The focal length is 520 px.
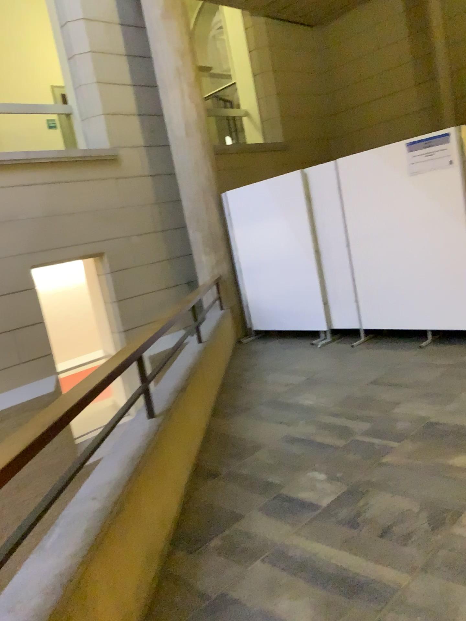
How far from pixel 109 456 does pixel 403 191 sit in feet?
12.2

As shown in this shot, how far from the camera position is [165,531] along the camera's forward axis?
2500mm

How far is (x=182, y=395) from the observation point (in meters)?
3.49

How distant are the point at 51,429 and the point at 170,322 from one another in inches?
84.3

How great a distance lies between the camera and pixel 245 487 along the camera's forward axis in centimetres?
294

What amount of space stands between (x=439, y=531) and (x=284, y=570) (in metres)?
0.69

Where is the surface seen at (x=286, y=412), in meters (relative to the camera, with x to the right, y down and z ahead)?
(0.42, 0.83, 3.95)

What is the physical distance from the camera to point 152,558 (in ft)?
7.51

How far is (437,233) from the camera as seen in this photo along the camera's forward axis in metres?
4.75

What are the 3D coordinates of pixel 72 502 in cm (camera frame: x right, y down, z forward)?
(-62, 78, 203)

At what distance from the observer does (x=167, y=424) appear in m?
3.01

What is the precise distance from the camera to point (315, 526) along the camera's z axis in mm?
2438

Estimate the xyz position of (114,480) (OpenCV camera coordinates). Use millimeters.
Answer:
(-506, 760, 2227)

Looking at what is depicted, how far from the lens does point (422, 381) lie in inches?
160

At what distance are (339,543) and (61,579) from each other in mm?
1221

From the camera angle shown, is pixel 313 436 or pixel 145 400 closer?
pixel 145 400

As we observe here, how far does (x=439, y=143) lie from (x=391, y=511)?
3382 millimetres

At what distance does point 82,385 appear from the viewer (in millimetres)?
2104

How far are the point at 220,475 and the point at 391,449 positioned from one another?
102cm
